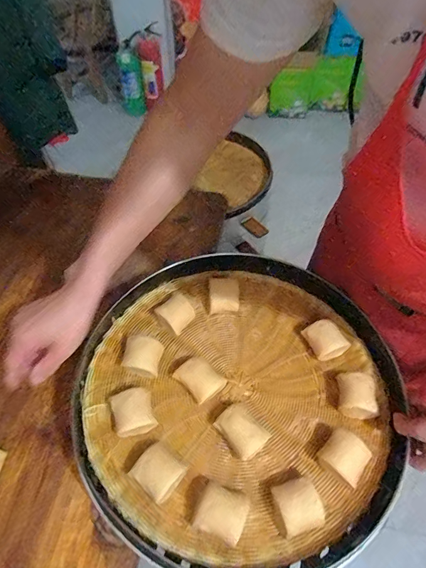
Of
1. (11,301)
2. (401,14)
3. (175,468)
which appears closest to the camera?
(401,14)

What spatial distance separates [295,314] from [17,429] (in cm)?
48.3

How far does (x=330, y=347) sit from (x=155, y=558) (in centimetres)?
36.4

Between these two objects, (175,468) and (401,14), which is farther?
(175,468)

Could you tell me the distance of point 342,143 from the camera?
5.698 ft

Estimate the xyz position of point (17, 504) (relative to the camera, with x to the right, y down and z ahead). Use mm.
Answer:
(-273, 309, 506)

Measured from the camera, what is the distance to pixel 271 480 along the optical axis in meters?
0.482

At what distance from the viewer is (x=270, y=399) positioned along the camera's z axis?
0.548 metres

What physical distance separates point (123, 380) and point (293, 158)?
4.720ft

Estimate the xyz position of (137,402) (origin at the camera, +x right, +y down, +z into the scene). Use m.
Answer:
(-0.101, 0.159, 0.496)

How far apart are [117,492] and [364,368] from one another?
0.400m

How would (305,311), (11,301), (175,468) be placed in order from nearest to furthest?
(175,468) < (305,311) < (11,301)

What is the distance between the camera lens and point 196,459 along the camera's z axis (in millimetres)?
489

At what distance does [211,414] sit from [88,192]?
23.82 inches

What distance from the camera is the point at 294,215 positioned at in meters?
1.723

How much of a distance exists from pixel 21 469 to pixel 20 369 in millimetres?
190

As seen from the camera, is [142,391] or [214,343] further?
[214,343]

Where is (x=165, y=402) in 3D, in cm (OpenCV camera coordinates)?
(-6.7, 17.0, 52.8)

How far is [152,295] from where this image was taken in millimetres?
630

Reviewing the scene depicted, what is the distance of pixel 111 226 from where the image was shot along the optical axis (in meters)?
0.440

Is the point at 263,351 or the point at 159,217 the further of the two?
the point at 263,351

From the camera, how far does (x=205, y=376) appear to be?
525mm

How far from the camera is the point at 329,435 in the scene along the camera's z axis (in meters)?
0.511
